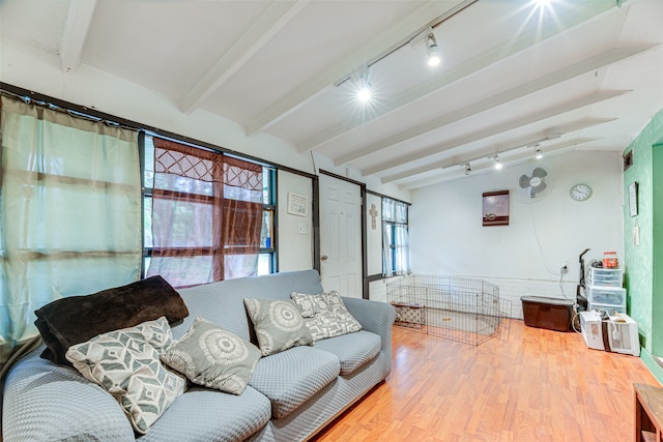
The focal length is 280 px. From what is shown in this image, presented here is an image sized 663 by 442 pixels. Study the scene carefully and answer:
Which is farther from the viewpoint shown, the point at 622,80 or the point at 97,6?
the point at 622,80

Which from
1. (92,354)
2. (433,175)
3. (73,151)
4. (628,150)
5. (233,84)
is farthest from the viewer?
(433,175)

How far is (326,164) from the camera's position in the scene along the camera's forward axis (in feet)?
11.9

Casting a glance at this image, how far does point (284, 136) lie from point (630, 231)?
14.4ft

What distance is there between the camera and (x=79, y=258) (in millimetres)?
1638

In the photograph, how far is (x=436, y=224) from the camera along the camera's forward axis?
550 centimetres

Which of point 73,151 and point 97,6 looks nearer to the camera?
point 97,6

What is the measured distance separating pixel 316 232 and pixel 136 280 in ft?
6.18

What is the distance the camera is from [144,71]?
6.02ft

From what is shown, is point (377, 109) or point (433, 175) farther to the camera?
point (433, 175)

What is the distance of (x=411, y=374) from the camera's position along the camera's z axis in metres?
2.57

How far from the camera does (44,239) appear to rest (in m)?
1.53

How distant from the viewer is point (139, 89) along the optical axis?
6.39 ft

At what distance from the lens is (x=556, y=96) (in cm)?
262

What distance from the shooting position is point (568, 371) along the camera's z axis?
2639 mm

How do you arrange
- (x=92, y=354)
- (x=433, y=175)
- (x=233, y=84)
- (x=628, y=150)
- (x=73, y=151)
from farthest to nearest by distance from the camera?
(x=433, y=175) > (x=628, y=150) > (x=233, y=84) > (x=73, y=151) > (x=92, y=354)

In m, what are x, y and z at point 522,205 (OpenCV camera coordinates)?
(3.18, -0.26, 4.68)

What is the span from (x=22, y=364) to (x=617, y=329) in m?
4.84

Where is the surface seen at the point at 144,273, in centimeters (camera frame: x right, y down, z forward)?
(-129, 37, 194)

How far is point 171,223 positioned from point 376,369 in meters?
1.95

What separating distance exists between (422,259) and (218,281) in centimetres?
431

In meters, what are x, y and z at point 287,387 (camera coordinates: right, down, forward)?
(-0.23, 0.89, 1.50)

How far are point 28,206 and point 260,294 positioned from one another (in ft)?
4.73
